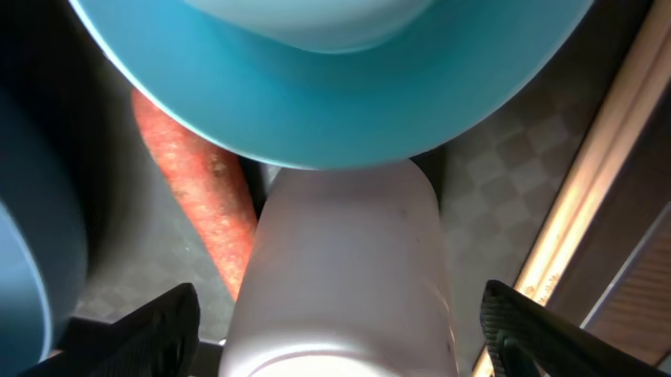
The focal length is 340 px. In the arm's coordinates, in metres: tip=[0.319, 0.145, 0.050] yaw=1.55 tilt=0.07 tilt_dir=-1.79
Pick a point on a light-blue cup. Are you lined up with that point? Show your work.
Light-blue cup: pixel (301, 109)
Where the gripper would land: (343, 210)
Offset right in the image: about -0.012 m
Offset up in the image: about 0.051 m
Image right, in the arm's axes = (cos(yaw), sin(yaw)) = (cos(1.55), sin(1.55)) = (0.021, 1.000)
Image up, in the arm's axes = (-sin(yaw), cos(yaw)) = (-1.000, 0.021)
Move = offset right * image right + offset up * image up = -0.012 * (0.021, 1.000) + 0.051 * (-1.000, 0.021) = (-0.051, -0.011) m
Goal = tip + move = (0.319, 0.145) + (-0.051, -0.011) = (0.268, 0.134) m
Length of the move = sqrt((-0.051)^2 + (-0.011)^2) = 0.052 m
Lined up (within 0.02 m)? 0.052 >= 0.02, so no
